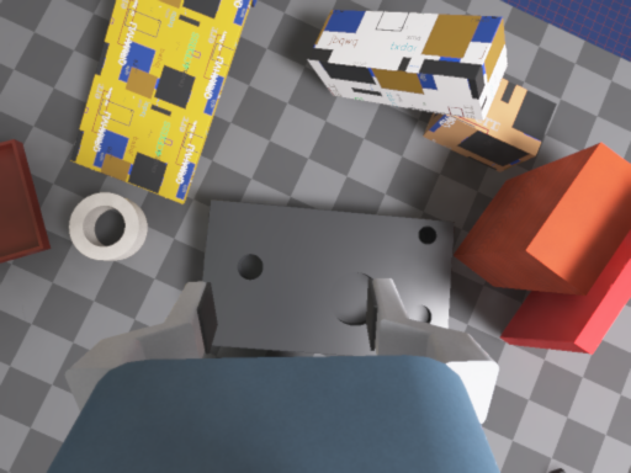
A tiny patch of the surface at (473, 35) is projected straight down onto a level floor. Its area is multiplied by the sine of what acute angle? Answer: 58 degrees
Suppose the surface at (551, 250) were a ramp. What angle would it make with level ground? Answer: 0 degrees
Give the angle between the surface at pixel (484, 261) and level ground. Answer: 90 degrees
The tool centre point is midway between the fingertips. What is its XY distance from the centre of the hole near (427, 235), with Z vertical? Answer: 0.11 m
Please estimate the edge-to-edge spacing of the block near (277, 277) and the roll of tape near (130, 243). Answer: 0.05 m
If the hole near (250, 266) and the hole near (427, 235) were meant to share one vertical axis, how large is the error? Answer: 0.14 m
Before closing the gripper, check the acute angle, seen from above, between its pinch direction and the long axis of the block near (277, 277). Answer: 6 degrees
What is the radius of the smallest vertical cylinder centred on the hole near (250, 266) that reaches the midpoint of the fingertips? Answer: 0.03 m
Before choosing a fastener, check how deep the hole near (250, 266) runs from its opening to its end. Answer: 0.02 m
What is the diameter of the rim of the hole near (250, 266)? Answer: 0.02 m
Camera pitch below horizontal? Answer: 85 degrees
